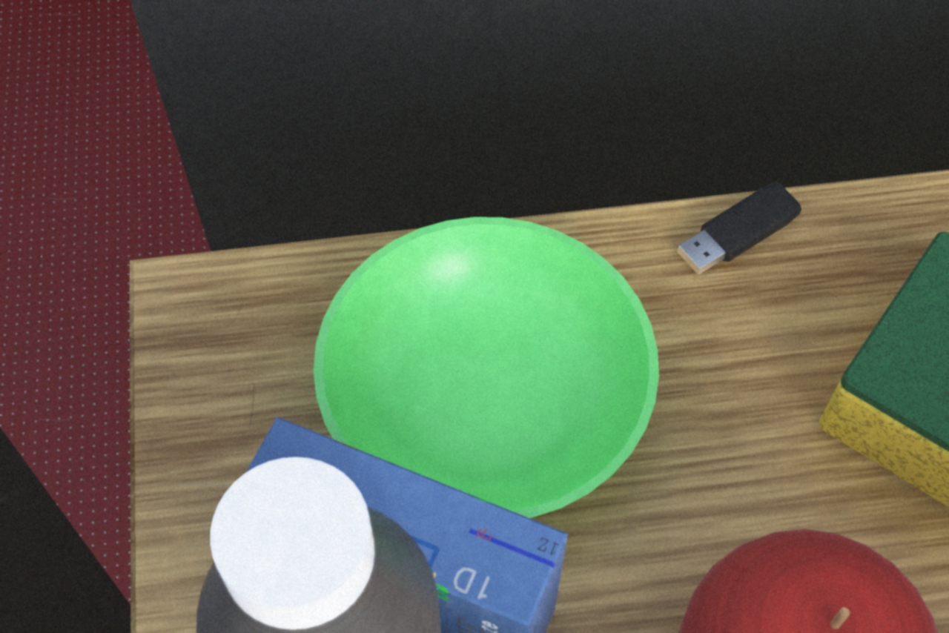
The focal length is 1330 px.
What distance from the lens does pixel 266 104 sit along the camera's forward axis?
67.9 cm

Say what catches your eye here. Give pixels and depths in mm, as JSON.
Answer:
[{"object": "bowl", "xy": [490, 362], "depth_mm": 451}]

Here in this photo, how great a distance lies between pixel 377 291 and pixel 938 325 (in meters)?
0.18

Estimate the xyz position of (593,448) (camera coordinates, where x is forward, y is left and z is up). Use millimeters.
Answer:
(426, -38, -42)

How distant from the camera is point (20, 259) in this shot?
1.49m

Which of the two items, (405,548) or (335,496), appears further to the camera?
(405,548)

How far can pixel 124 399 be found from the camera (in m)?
1.40

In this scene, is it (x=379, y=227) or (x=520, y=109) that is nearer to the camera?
(x=520, y=109)

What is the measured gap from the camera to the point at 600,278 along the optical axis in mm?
445

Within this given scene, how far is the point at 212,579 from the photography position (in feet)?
0.94

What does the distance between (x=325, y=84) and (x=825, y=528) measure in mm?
362

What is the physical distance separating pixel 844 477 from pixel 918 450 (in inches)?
1.14

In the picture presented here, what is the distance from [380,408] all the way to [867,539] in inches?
6.39

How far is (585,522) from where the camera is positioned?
42.7cm

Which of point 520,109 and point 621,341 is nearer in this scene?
point 621,341

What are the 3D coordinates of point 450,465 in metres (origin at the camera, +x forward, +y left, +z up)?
(0.432, 0.008, -0.048)

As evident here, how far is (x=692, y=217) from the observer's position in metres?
0.48

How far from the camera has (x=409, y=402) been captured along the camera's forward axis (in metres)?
0.44
